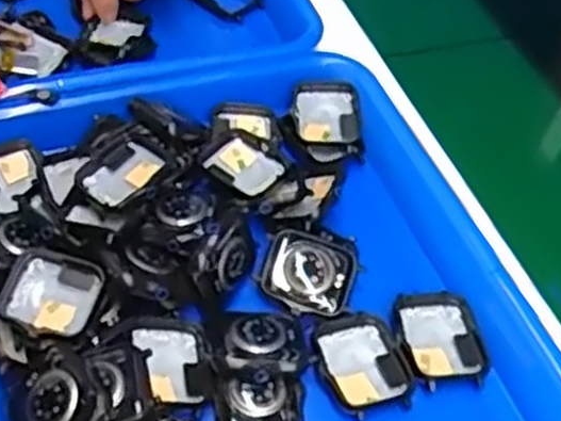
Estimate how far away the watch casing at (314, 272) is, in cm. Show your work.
Endpoints: (264, 260), (352, 287)
Physical size ≈ 4.5 cm
Size in the image = √((352 - 264)² + (287 - 260)²) = 92 px
Focal length ≈ 840 px
Depth = focal length · physical size / size in the image = 840 · 4.5 / 92 = 41.1 cm
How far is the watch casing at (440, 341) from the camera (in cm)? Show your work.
Endpoints: (400, 295), (433, 389)
Physical size ≈ 4.6 cm
Size in the image = √((433 - 400)² + (389 - 295)²) = 100 px
Depth = focal length · physical size / size in the image = 840 · 4.6 / 100 = 38.6 cm
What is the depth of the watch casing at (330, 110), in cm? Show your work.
Endpoints: (291, 114), (358, 114)
Physical size ≈ 3.8 cm
Size in the image = 358 - 291 = 67 px
Depth = focal length · physical size / size in the image = 840 · 3.8 / 67 = 47.6 cm
